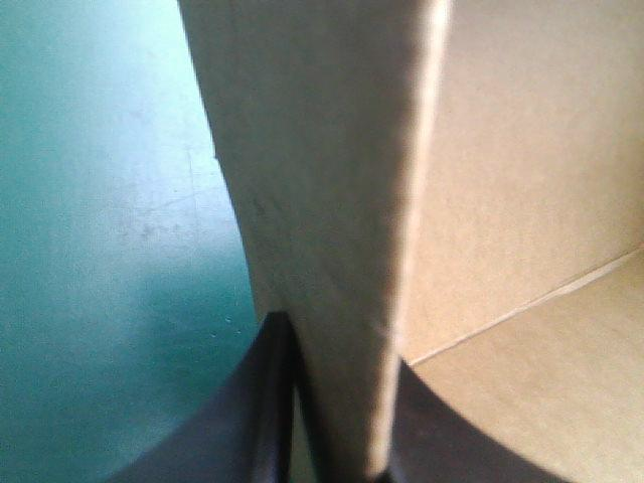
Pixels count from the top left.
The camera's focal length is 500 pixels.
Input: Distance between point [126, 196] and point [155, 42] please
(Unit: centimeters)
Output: 11.5
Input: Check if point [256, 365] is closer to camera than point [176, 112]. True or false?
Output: True.
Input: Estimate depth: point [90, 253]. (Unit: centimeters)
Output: 31.0
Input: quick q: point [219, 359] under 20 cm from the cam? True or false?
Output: False.
